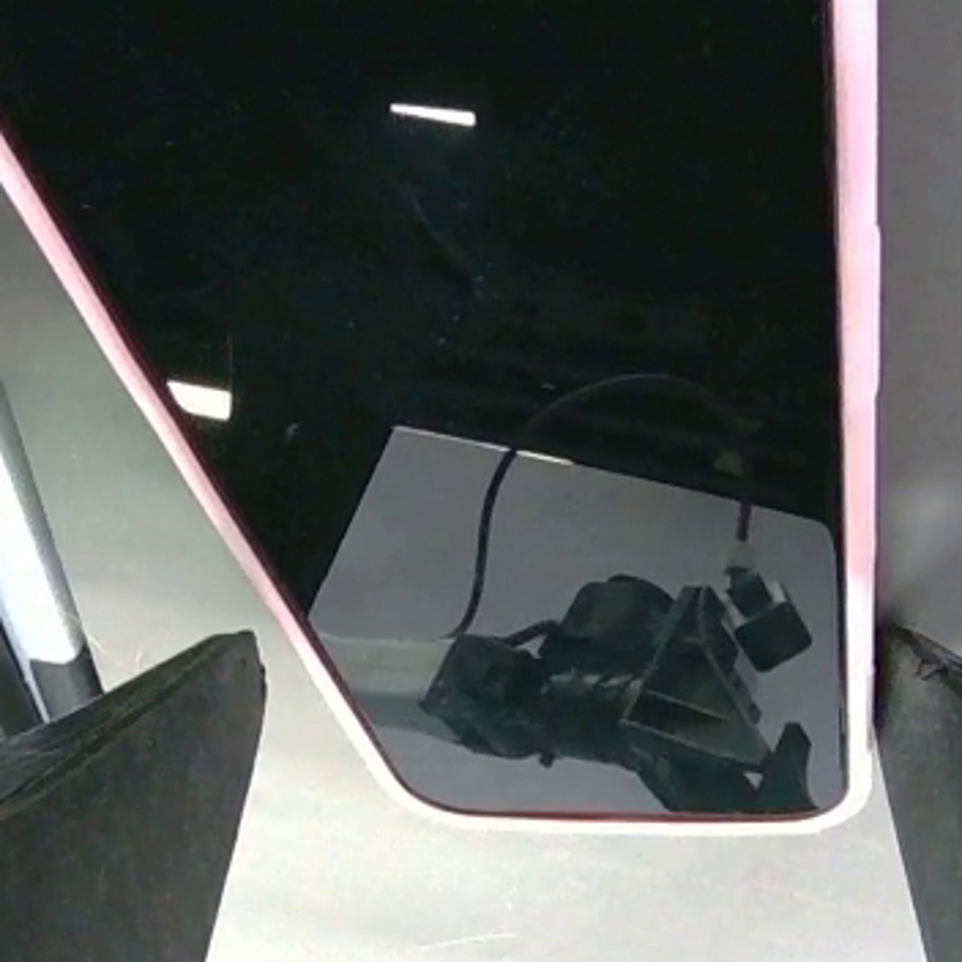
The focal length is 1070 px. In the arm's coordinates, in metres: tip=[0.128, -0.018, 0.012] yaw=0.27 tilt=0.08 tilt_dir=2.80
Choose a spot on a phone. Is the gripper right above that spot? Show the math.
Phone: pixel (444, 187)
Spot straight below the gripper: (559, 655)
Error right in the image ~ -0.008 m
Error up in the image ~ 0.075 m
Image right, in the arm's axes = (cos(yaw), sin(yaw)) = (cos(0.27), sin(0.27)) = (0.964, 0.267)
Image up, in the arm's axes = (-sin(yaw), cos(yaw)) = (-0.267, 0.964)
Move = error right * image right + error up * image up = -0.008 * (0.964, 0.267) + 0.075 * (-0.267, 0.964) = (-0.028, 0.070) m
Target = tip + move = (0.128, -0.018) + (-0.028, 0.070) = (0.100, 0.052) m
Distance to move = sqrt((-0.028)**2 + 0.070**2) = 0.075 m
Lined up (within 0.02 m)? 0.075 >= 0.02, so no
